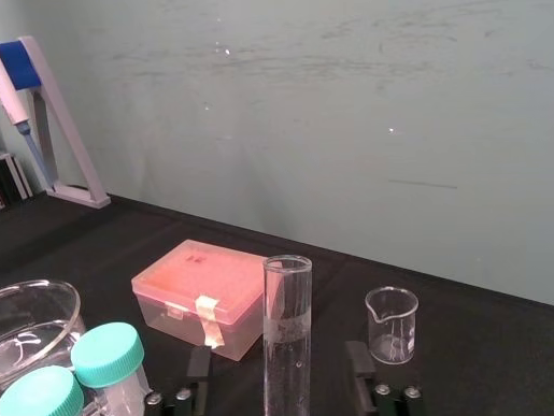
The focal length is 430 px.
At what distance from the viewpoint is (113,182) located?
1259mm

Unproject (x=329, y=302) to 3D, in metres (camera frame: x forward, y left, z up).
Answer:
(0.416, -0.051, -0.092)

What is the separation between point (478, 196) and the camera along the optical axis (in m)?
0.660

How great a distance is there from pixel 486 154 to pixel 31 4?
118.4cm

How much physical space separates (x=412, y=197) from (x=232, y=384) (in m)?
0.493

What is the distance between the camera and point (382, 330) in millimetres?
325

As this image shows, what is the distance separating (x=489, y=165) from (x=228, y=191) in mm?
551

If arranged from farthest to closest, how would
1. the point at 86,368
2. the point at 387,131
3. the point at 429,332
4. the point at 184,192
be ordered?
1. the point at 184,192
2. the point at 387,131
3. the point at 429,332
4. the point at 86,368

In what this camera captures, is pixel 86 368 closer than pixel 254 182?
Yes

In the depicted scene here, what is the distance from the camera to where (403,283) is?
43.0cm

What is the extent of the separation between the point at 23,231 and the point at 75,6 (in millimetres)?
653

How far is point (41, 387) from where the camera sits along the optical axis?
0.187 m

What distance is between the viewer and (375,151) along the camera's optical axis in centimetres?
72.6

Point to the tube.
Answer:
(285, 312)

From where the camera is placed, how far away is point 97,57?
1048 millimetres

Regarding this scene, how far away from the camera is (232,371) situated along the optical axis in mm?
349

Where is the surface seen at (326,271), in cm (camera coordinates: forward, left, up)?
(46.3, -5.3, -6.9)

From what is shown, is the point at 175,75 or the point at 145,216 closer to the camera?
the point at 145,216
